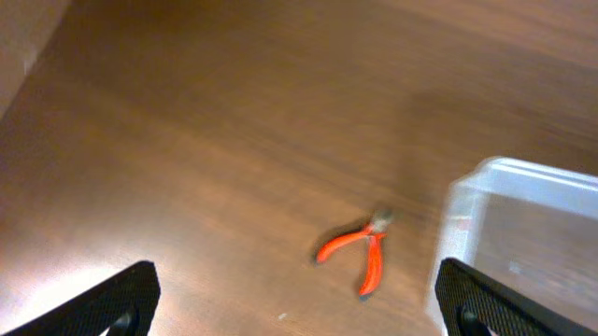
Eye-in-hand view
Operator: do i go right to grab the container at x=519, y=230?
A) Yes
B) No
Robot: A) Yes
Operator: Where along the depth axis is the container, counting from the camera?
A) 0.195 m
B) 0.355 m
Robot: B) 0.355 m
